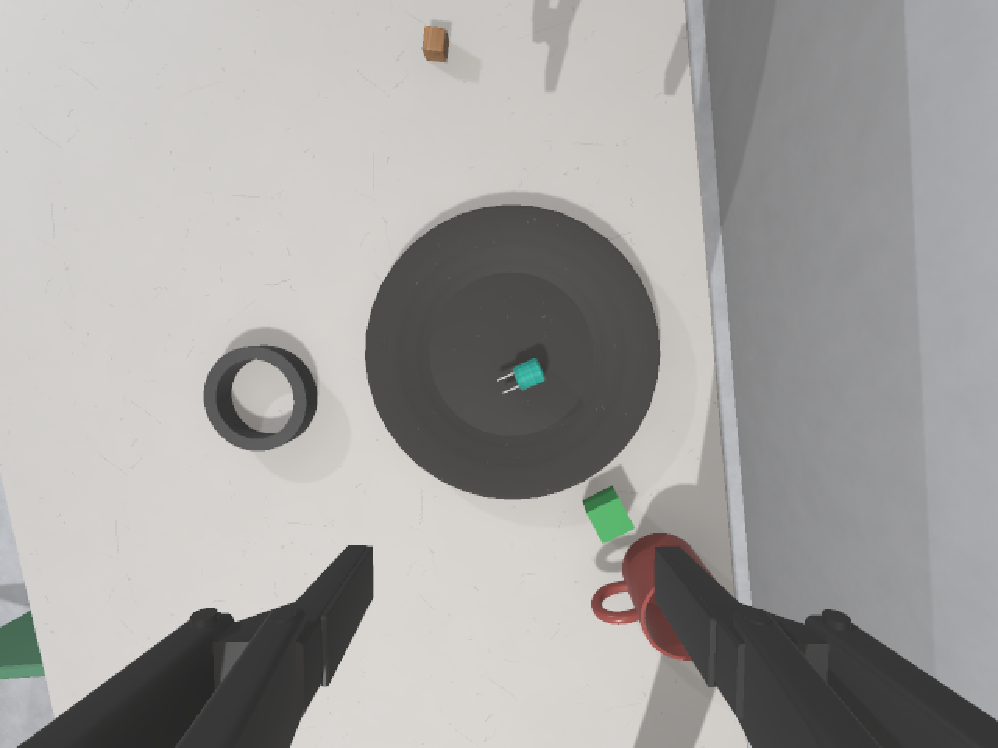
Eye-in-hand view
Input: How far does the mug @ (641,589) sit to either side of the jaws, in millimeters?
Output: right: 115mm
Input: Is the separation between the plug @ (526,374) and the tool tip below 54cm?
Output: yes
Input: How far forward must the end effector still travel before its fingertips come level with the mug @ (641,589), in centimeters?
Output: approx. 25.9cm
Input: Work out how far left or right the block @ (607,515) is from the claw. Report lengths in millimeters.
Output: right: 93mm
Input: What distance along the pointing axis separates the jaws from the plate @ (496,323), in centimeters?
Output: approx. 31.8cm
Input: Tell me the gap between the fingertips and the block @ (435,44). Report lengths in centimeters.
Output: approx. 44.4cm
